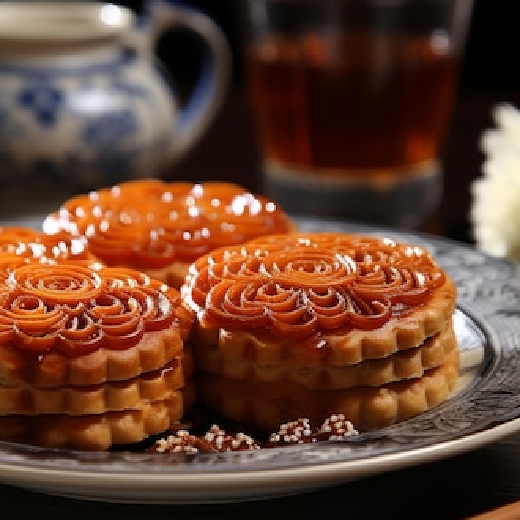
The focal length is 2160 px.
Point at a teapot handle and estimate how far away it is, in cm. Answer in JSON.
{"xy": [208, 68], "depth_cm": 83.1}
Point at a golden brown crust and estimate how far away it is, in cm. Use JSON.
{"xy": [52, 356], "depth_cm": 55.4}
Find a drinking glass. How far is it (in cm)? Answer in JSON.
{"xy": [353, 79], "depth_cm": 75.6}
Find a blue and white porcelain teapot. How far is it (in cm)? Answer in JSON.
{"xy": [57, 100], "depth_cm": 77.2}
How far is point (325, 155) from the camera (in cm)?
77.0
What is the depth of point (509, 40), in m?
1.071
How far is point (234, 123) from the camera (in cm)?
92.7
